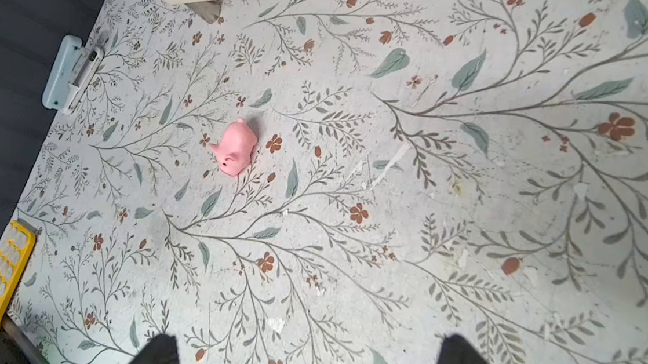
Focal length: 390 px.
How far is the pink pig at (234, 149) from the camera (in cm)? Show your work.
Physical size ≈ 4.0 cm
Opposite edges: (219, 165), (252, 131)
Size in pixels = √((252 - 219)² + (165 - 131)²) = 47 px
Depth = focal length · physical size / size in pixels = 390 · 4.0 / 47 = 33.2 cm
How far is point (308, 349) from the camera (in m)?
0.274
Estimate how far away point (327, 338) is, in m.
0.269
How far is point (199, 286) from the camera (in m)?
0.347
